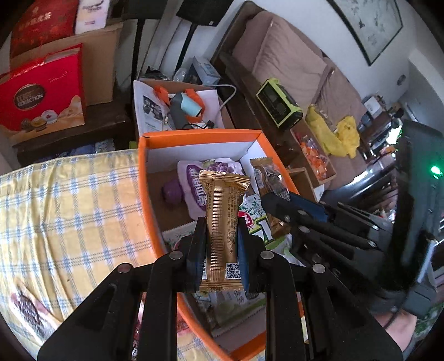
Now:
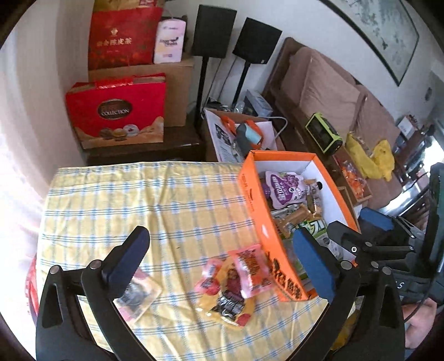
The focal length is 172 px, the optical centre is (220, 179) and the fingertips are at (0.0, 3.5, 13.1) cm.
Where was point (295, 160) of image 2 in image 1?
[229, 141]
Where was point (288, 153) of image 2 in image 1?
[218, 133]
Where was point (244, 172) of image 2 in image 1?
[139, 166]
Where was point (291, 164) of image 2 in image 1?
[224, 147]
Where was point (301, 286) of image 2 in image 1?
[216, 348]
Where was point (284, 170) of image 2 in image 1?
[211, 156]
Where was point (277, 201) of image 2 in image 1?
[197, 206]
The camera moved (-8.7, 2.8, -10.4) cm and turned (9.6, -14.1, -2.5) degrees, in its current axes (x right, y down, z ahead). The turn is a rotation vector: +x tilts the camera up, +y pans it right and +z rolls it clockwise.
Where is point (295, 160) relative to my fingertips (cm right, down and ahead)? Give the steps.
Same point in image 1: (229, 141)
Lens distortion: too large to triangulate
Depth ≈ 32.8 cm
Right of the camera ≈ 15.4 cm
Down from the camera ≈ -3.9 cm
Offset = (right, down, depth) - fingertips = (15.4, -3.9, 32.8) - (0.0, 3.5, 13.1) = (15.4, -7.4, 19.7) cm
Is that point where the fingertips would close? no
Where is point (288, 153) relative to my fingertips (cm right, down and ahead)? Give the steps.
Same point in image 1: (218, 133)
Lens distortion: too large to triangulate
Depth ≈ 30.8 cm
Right of the camera ≈ 13.0 cm
Down from the camera ≈ -4.9 cm
Offset = (right, down, depth) - fingertips = (13.0, -4.9, 30.8) - (0.0, 3.5, 13.1) = (13.0, -8.4, 17.7) cm
Is that point where the fingertips would close? no
